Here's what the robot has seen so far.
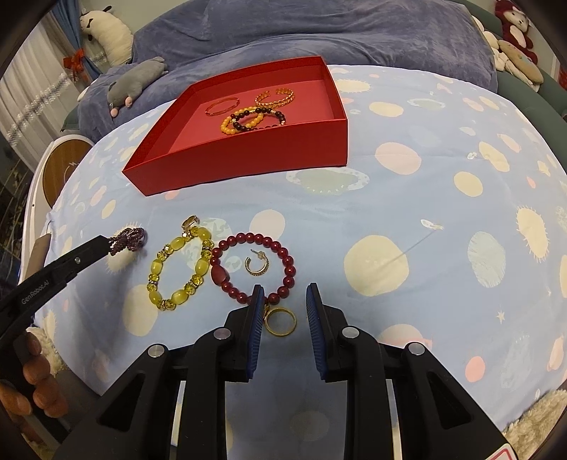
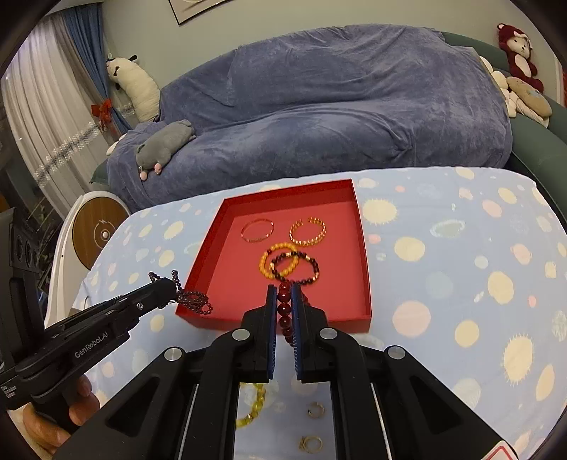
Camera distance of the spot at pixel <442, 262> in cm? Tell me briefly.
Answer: Maybe 24.7cm.
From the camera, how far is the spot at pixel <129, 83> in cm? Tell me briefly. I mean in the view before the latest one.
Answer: Looks like 71.5cm.
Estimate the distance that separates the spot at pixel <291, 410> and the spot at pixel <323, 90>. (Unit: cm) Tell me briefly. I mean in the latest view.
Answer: roughly 126.3cm
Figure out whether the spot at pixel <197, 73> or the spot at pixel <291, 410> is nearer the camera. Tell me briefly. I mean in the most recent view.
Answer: The spot at pixel <291, 410>, by the look of it.
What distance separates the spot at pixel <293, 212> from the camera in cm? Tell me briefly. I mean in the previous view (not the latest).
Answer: 17.7cm from the camera.
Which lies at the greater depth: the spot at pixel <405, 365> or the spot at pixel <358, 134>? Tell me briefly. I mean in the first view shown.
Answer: The spot at pixel <358, 134> is further away.
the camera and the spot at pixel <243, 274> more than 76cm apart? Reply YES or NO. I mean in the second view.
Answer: NO.
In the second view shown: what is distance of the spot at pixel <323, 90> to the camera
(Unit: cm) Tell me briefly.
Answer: Depth: 96.2cm.
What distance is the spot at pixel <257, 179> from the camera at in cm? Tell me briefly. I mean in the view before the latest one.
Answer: About 20.4cm from the camera.
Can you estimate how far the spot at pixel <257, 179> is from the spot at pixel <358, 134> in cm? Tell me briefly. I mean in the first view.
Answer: Roughly 12.2cm.
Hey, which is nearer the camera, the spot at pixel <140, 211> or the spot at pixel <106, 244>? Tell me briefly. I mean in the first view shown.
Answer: The spot at pixel <106, 244> is nearer.
